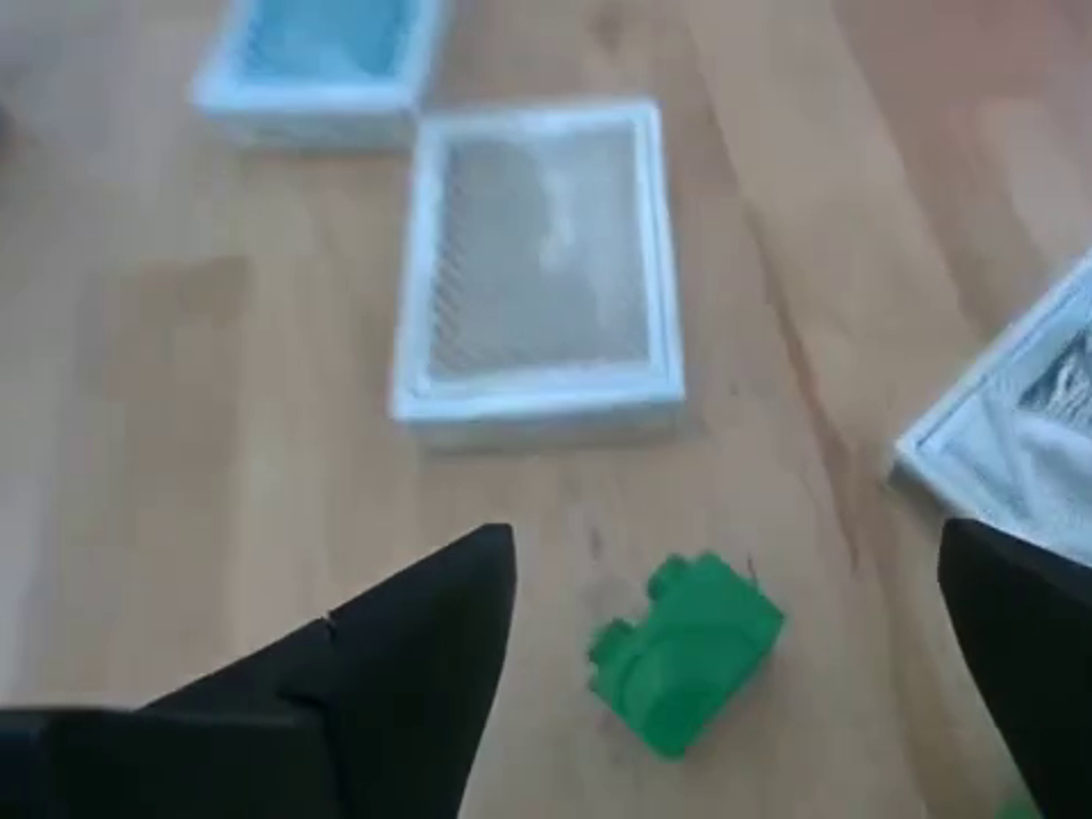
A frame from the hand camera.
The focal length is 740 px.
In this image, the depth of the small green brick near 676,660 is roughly 12.8 cm.
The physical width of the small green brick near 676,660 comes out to 2.0 cm.
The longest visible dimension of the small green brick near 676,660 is 3.2 cm.
